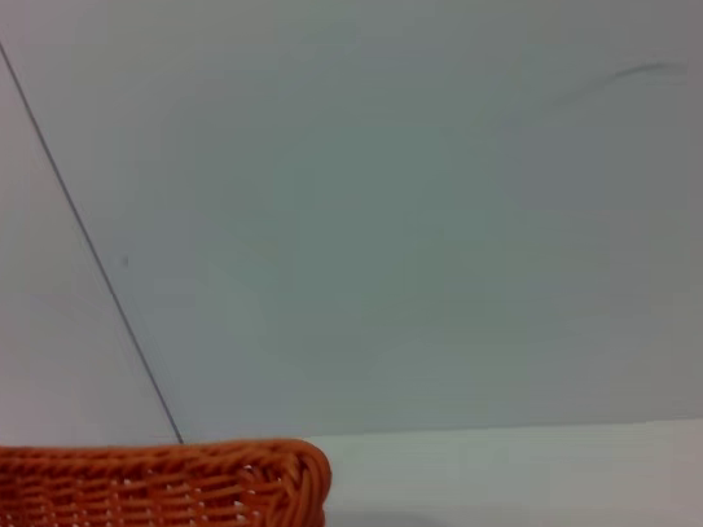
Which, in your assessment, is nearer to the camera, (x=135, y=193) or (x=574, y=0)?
(x=574, y=0)

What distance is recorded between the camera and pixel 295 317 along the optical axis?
23.14 inches

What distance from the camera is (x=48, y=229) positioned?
63.2 centimetres

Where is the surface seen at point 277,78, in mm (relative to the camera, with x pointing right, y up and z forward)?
(-47, 118, 505)

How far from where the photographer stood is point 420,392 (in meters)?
0.579

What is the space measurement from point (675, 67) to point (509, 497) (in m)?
0.278

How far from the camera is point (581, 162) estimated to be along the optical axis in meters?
0.462

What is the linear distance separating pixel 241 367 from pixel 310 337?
7.3 cm

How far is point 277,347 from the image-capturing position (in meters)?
0.607

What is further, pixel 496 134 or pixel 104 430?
pixel 104 430

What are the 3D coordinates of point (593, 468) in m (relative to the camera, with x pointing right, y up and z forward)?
(0.155, -0.131, 0.501)

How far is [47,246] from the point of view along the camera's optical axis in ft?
2.102

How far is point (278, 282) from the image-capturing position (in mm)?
579

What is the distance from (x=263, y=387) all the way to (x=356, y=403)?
80mm

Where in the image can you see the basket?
[137,512]

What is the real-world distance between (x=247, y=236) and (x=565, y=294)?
0.226 m

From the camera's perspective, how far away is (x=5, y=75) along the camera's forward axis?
57.9 centimetres
